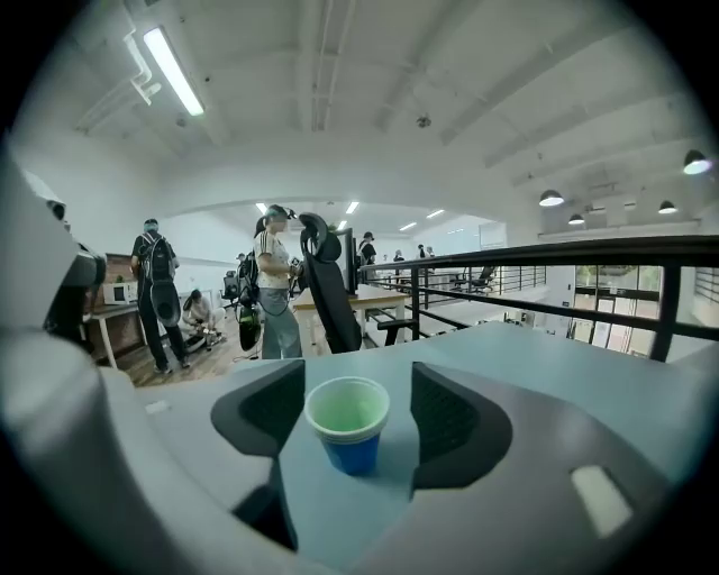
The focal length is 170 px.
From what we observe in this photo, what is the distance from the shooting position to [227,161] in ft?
6.630

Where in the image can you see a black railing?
(540,281)

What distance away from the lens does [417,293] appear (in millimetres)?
1362

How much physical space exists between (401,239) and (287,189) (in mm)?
4386

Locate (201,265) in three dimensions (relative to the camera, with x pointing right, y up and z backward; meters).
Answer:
(-4.655, 0.471, -3.927)

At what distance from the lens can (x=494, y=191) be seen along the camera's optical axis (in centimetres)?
347.1

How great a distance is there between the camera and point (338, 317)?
51.9 cm

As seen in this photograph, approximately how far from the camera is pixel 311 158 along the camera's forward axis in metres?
2.415

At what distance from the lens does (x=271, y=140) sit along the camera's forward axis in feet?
7.058

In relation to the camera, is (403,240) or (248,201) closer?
(248,201)

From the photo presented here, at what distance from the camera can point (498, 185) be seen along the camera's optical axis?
3.438 meters

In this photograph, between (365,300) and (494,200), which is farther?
(494,200)

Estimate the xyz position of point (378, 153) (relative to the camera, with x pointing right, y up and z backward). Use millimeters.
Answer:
(324, 2341, -2670)

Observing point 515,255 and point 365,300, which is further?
point 365,300

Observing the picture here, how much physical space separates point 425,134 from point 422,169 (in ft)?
2.440

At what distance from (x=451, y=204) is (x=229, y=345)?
16.197 ft

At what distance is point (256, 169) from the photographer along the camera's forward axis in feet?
7.234

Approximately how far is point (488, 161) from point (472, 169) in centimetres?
46.5
